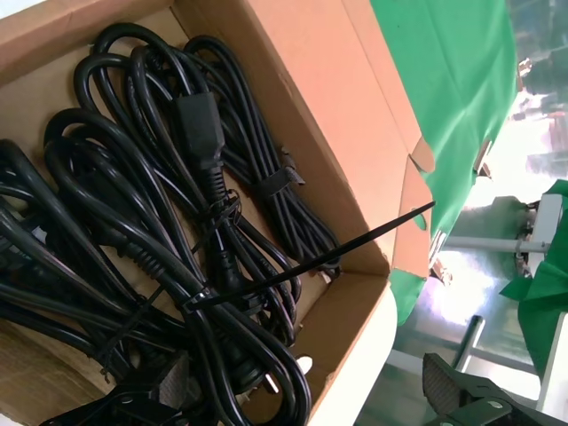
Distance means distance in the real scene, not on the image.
Operator: Can you estimate how far the spot at 81,375 is from the spot at 142,135? Tell me briefly.
Robot: Best guess: 134 millimeters.
Operator: Camera-to-spot at 37,366 range? Tell me briefly.
Robot: About 169 millimeters.
Operator: How far into the scene is the spot at 142,135, counting from the camera? Tell me briefly.
Robot: It's about 187 millimeters away.
Operator: In this image, is the spot at 51,342 over 400 millimeters away from the camera?
Robot: nope
Operator: How far off is the spot at 345,343 from the spot at 419,280? Tell me briefly.
Robot: Best guess: 220 millimeters.
Operator: Which one is closer to the lens, the spot at 419,280 or the spot at 345,343, in this image? Tell me briefly.
Robot: The spot at 345,343 is closer.
Operator: How far off is the spot at 82,357 from whoever took this picture? Tell me briefly.
Robot: Close to 185 millimeters.
Operator: Checking: how far is the spot at 82,357 from the spot at 37,366? Tell me briefly.
Robot: roughly 21 millimeters
